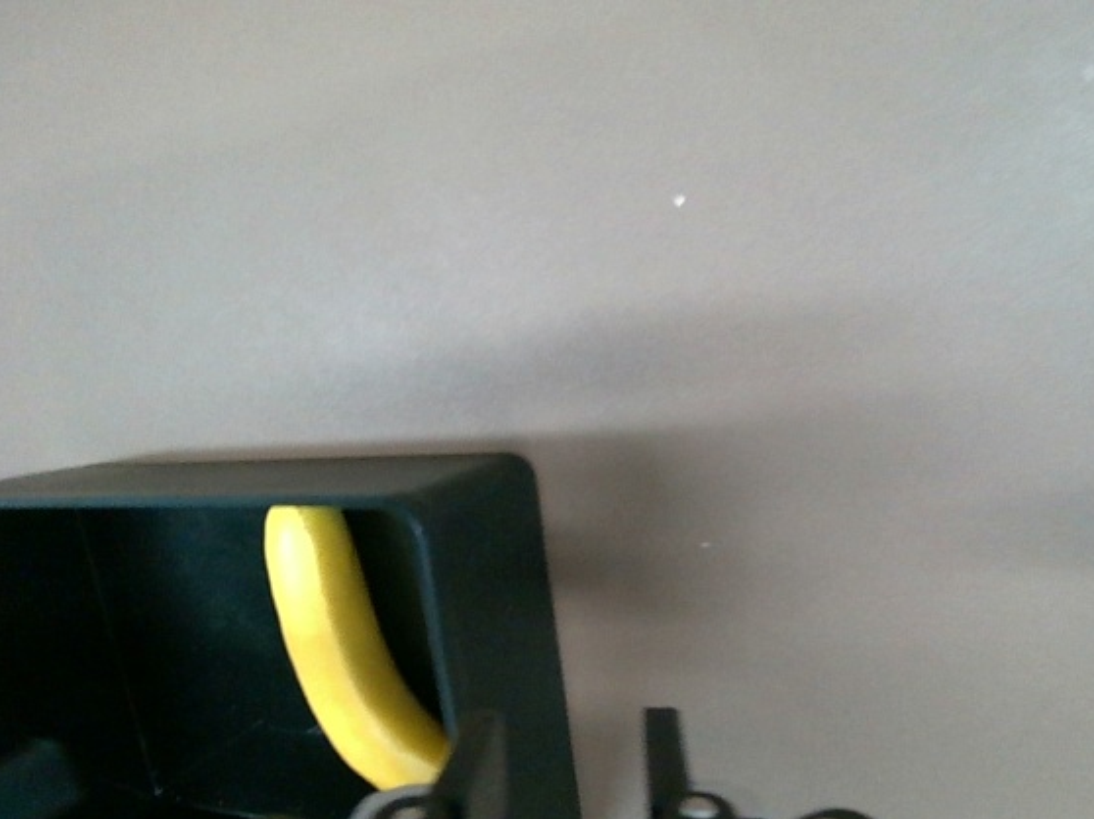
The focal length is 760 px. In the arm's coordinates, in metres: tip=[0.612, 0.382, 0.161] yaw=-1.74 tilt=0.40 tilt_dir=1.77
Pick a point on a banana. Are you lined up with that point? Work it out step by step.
Banana: at (383, 733)
Going straight down, the gripper lands at: (734, 525)
Error right in the picture ≈ -0.155 m
Error up in the picture ≈ -0.109 m
Picture right, in the arm's axes = (cos(yaw), sin(yaw)) = (cos(-1.74), sin(-1.74)) = (-0.168, -0.986)
Picture up, in the arm's axes = (-sin(yaw), cos(yaw)) = (0.986, -0.168)
Move = error right · picture right + error up · picture up = -0.155 · (-0.168, -0.986) + (-0.109) · (0.986, -0.168) = (-0.081, 0.171) m
Goal = tip + move = (0.612, 0.382) + (-0.081, 0.171) = (0.531, 0.553) m
Length of the move = √((-0.081)² + 0.171²) = 0.189 m
Lined up (within 0.02 m)? 0.189 ≥ 0.02, so no
